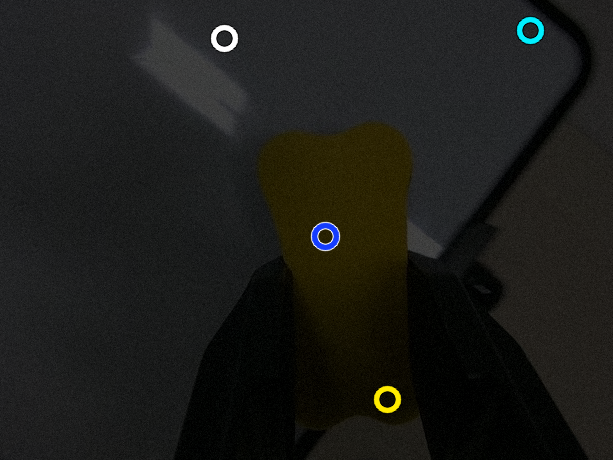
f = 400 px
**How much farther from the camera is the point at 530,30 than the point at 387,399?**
3.4 cm.

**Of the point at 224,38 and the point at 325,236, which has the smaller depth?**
The point at 325,236.

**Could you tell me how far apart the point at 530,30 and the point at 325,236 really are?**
9.5 cm.

